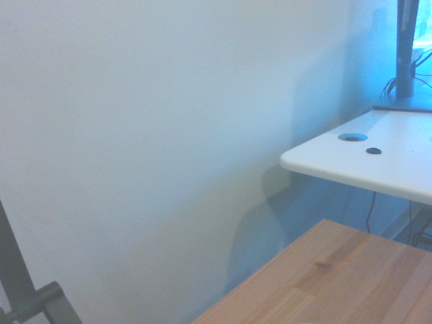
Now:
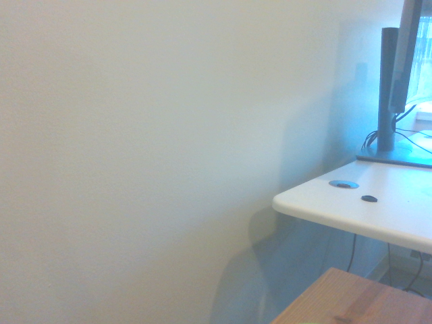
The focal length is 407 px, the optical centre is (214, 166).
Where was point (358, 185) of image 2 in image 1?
[366, 138]
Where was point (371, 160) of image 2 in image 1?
[388, 109]
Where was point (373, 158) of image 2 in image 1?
[390, 107]
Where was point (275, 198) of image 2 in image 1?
[282, 155]
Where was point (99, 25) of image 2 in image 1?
[97, 14]
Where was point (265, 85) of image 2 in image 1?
[269, 46]
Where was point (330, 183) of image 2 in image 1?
[339, 136]
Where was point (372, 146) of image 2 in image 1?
[391, 93]
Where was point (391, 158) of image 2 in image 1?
[409, 105]
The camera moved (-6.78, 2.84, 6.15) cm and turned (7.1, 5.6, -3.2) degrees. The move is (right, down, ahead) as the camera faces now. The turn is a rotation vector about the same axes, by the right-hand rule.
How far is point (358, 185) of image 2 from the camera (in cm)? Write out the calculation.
In image 1: (366, 138)
Lens distortion: small
Without the rotation = (366, 138) rotated by (-7.1, -5.6, 3.2) degrees = (322, 196)
Disparity in x = 322 − 358 = -36 px
Pixels from centre = 322 − 214 = 108 px
Depth = (focal length × move right − pixels from centre × move ahead) / disparity = (407 × (-6.78) − 108 × 6.15) / (-36) = (-2759.46 − 664.2) / (-36) = -3423.66 / (-36) = 95.1 cm
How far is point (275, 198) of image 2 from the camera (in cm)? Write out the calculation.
In image 1: (282, 155)
Lens distortion: small
Without the rotation = (282, 155) rotated by (-7.1, -5.6, 3.2) degrees = (241, 208)
Disparity in x = 241 − 275 = -34 px
Pixels from centre = 241 − 214 = 27 px
Depth = (focal length × move right − pixels from centre × move ahead) / disparity = (407 × (-6.78) − 27 × 6.15) / (-34) = (-2759.46 − 166.05) / (-34) = -2925.51 / (-34) = 86.0 cm
